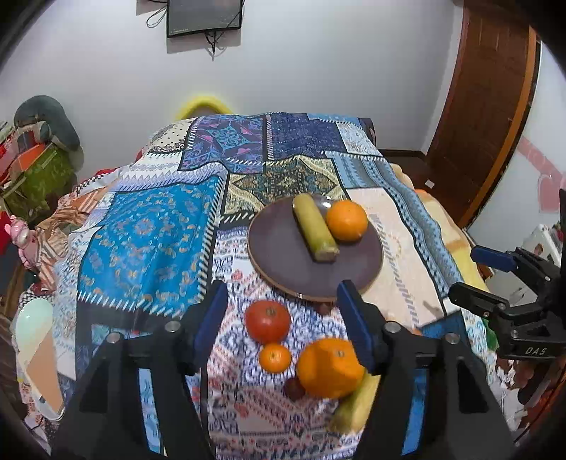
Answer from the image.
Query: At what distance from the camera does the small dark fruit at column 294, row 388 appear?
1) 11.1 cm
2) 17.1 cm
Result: 2) 17.1 cm
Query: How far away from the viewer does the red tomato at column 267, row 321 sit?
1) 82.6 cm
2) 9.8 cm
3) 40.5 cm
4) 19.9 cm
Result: 4) 19.9 cm
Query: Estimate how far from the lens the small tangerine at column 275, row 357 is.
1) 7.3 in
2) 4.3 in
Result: 1) 7.3 in
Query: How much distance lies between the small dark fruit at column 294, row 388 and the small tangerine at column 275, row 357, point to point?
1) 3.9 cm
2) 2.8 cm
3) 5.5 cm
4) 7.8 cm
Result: 1) 3.9 cm
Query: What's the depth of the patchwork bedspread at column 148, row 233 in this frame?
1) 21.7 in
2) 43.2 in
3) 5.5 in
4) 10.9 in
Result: 4) 10.9 in
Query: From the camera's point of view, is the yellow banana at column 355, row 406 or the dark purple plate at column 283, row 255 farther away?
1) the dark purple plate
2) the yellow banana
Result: 1) the dark purple plate
